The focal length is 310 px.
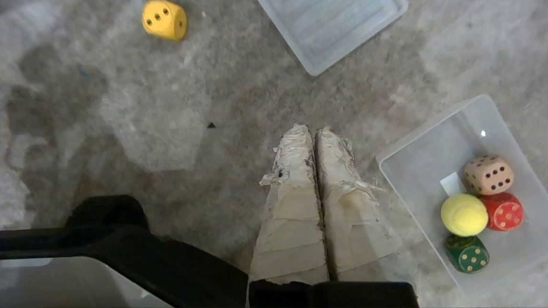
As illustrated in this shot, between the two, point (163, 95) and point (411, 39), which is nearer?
point (411, 39)

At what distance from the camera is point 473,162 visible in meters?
0.470

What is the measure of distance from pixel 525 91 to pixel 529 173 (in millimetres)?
134

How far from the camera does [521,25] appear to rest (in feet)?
1.456

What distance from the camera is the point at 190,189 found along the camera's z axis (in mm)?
542

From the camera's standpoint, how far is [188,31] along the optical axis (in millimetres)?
499

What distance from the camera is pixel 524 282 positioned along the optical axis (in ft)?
1.656

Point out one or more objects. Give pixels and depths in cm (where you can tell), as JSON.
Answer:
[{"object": "clear box", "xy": [408, 173]}, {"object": "dark green die", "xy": [467, 252], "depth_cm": 45.4}, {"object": "red die", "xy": [501, 211], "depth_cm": 43.8}, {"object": "tan die", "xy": [488, 174], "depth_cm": 43.9}]

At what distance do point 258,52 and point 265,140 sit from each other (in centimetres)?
14.3

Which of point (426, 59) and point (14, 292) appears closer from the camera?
point (14, 292)

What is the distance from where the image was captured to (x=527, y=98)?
45.9 cm

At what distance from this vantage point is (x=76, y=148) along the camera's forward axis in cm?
55.3

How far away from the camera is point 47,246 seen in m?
0.323

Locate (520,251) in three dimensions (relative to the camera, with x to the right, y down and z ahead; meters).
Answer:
(0.414, 0.164, 0.489)

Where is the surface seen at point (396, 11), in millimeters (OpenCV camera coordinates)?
(187, -219, 456)

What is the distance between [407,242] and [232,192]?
31.7 centimetres

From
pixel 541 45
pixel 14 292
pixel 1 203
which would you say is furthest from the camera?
pixel 1 203

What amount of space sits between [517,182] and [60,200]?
0.775 meters
